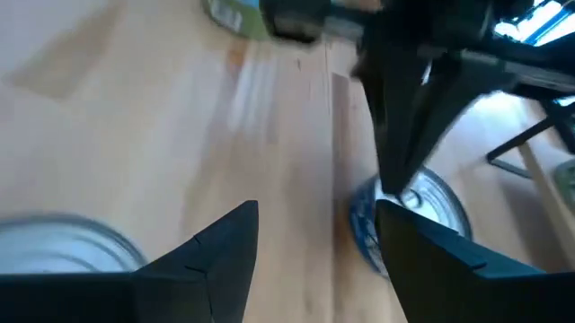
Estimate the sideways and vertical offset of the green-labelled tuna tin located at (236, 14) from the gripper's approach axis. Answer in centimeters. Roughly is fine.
left: 6, up: 9

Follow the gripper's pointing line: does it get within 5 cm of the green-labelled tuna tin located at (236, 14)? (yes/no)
no

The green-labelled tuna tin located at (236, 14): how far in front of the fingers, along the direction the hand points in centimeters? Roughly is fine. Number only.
18

